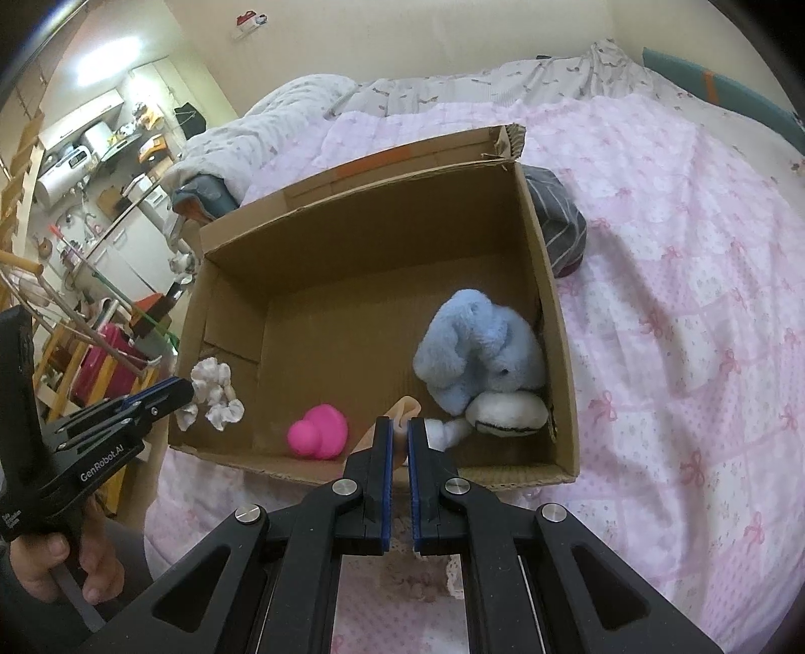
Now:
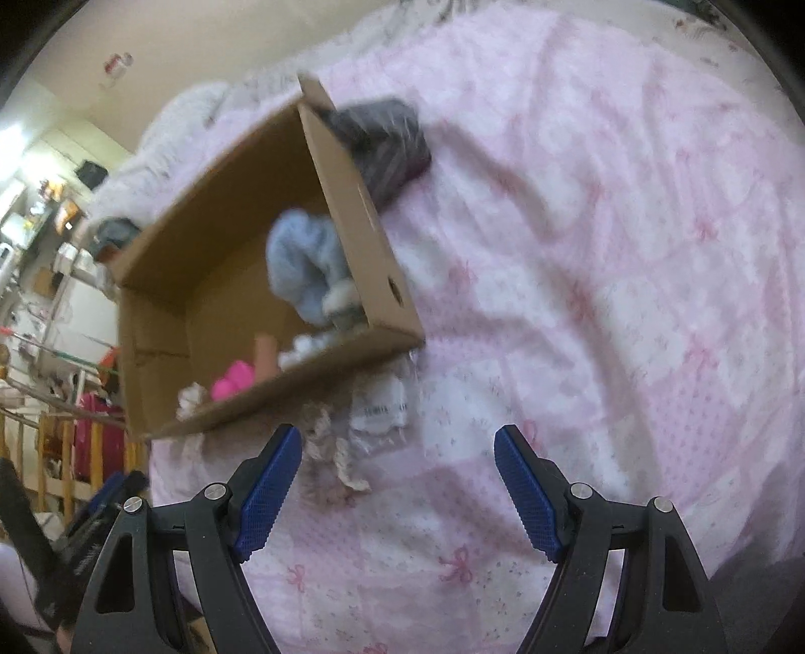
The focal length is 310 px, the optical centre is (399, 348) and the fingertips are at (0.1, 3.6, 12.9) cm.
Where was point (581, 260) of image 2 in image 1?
[706, 431]
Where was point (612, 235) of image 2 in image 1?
[734, 413]
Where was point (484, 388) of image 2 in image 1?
[601, 528]
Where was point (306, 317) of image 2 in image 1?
[443, 403]
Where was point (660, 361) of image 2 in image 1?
[731, 534]
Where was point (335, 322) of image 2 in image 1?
[482, 427]
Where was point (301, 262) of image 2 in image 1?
[467, 352]
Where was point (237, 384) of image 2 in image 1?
[323, 435]
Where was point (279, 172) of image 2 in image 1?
[454, 221]
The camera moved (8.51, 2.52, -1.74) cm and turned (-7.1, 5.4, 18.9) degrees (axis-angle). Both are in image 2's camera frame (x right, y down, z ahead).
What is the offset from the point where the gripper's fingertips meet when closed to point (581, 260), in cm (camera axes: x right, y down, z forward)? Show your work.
In image 1: (706, 431)
Lens distortion: too large to triangulate
Depth ≈ 16.2 cm
Right of the camera ≈ 11.3 cm
Down from the camera ≈ -5.5 cm
Offset = (right, down, depth) − fingertips = (11.3, -5.5, 16.2) − (0.1, 3.6, 12.9) = (11.2, -9.1, 3.3) cm
Between the fingers? no
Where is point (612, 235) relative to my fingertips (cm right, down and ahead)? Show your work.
In image 1: (734, 413)
Lens distortion: too large to triangulate
Depth ≈ 15.1 cm
Right of the camera ≈ 13.3 cm
Down from the camera ≈ -7.1 cm
Offset = (right, down, depth) − fingertips = (13.3, -7.1, 15.1) − (0.1, 3.6, 12.9) = (13.2, -10.7, 2.2) cm
Between the fingers? no
